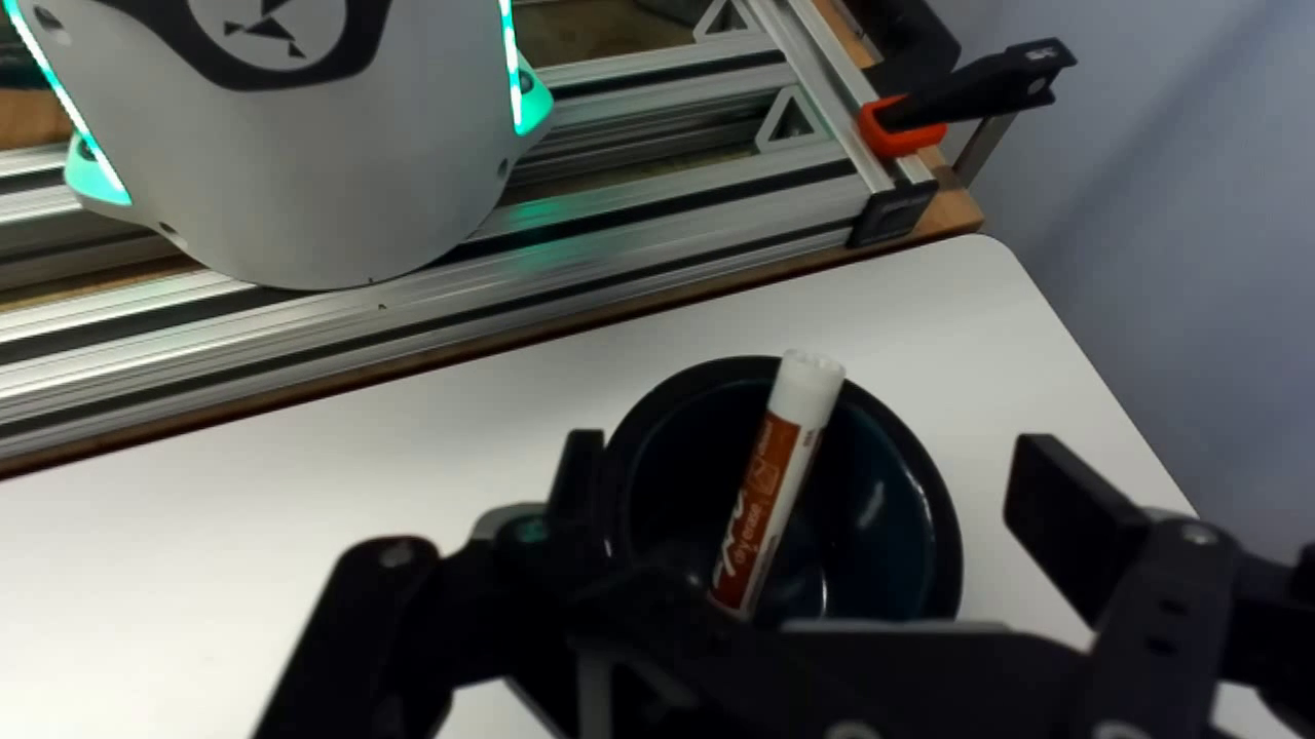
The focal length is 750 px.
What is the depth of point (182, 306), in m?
0.276
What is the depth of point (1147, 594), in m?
0.093
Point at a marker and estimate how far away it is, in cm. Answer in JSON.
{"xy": [774, 482], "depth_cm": 22.0}
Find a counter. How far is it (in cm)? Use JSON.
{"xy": [258, 493], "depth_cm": 28.5}
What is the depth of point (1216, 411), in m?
1.032
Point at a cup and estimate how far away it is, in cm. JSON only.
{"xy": [884, 493], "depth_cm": 22.7}
